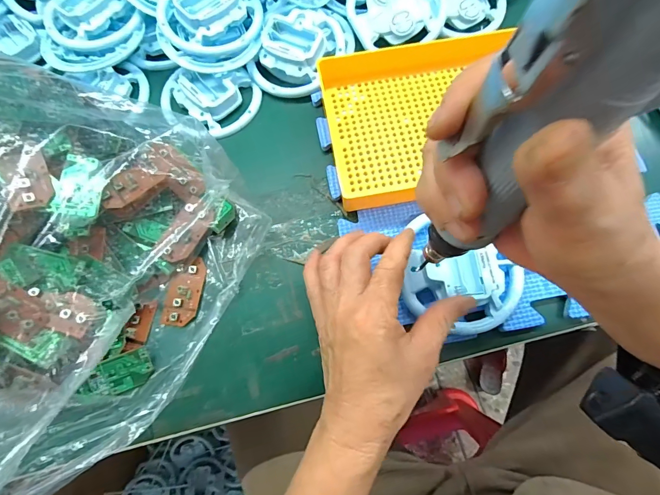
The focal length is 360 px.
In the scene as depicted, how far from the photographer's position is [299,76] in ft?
1.212

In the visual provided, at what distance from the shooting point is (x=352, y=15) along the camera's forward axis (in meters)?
0.392

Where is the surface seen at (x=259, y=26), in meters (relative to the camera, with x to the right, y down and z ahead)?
(-0.074, -0.232, 0.374)

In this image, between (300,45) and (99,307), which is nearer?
(99,307)

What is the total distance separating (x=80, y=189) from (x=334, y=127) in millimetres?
223

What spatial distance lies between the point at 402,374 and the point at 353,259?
8.1cm

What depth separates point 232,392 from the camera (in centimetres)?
30.0

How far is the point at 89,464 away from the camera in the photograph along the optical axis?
0.238 m

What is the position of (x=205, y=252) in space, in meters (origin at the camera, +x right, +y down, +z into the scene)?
(-0.113, 0.004, 0.331)

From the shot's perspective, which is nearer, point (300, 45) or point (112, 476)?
point (300, 45)

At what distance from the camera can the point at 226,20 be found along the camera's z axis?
0.363 meters

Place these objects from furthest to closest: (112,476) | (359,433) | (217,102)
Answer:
(112,476) > (217,102) > (359,433)

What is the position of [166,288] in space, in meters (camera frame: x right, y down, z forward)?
(-0.145, 0.036, 0.323)

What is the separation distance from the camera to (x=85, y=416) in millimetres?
271

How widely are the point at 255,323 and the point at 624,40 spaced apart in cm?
28.7

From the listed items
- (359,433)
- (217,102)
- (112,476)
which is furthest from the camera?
(112,476)

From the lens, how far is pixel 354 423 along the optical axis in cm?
22.7

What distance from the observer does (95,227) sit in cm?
30.8

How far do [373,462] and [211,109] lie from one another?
337 mm

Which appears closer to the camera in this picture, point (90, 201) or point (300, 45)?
point (90, 201)

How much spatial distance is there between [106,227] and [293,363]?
19.8 cm

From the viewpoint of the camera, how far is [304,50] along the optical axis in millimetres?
364

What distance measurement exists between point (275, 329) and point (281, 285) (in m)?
0.037
